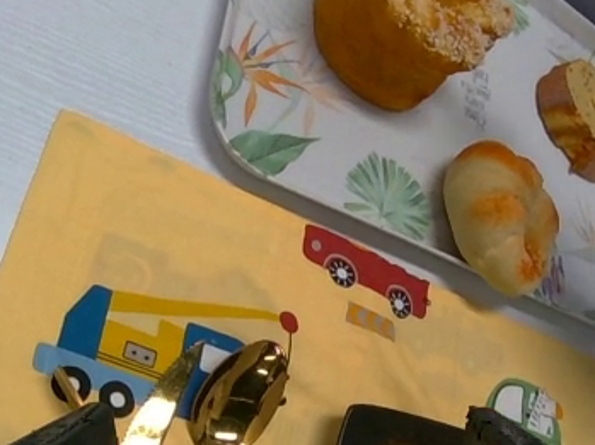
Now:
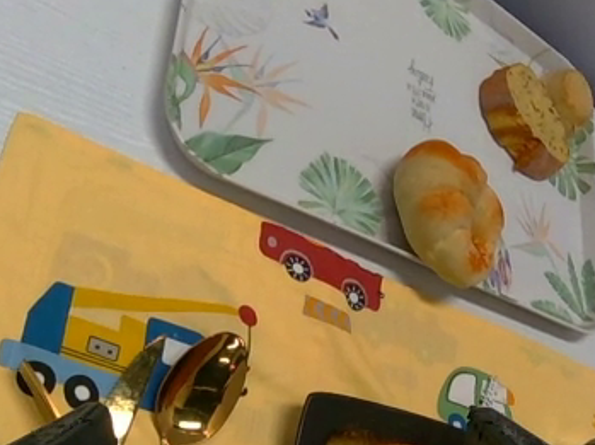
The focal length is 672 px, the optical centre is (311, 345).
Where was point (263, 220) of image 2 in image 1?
[307, 223]
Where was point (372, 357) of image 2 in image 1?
[416, 366]
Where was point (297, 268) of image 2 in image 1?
[341, 273]
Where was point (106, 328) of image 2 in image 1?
[143, 333]
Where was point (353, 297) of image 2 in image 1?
[399, 304]
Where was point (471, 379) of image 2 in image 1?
[518, 391]
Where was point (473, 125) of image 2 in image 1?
[529, 125]
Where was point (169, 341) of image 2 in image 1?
[207, 348]
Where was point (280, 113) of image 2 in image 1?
[328, 111]
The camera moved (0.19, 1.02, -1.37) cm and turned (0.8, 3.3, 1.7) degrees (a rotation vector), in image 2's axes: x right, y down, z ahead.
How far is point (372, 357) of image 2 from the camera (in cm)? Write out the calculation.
Match in image 1: (416, 366)
Lens distortion: small
Without the rotation = (416, 366) rotated by (-0.8, -3.3, -1.7) degrees = (377, 373)
Shift in y = 373 - 357 = 16 px
Pixels from centre = 373 - 345 = 28 px
Depth = (focal length * move down - pixels from centre * move ahead) / shift = (672 * 1.02 - 28 * (-1.37)) / 16 = (685.44 - (-38.36)) / 16 = 723.8 / 16 = 45.2 cm
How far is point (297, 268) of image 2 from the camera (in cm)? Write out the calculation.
Match in image 1: (341, 273)
Lens distortion: small
Without the rotation = (341, 273) rotated by (-0.8, -3.3, -1.7) degrees = (300, 282)
Shift in y = 282 - 268 = 14 px
Pixels from centre = 282 - 345 = -63 px
Depth = (focal length * move down - pixels from centre * move ahead) / shift = (672 * 1.02 - (-63) * (-1.37)) / 14 = (685.44 - 86.31) / 14 = 599.13 / 14 = 42.8 cm
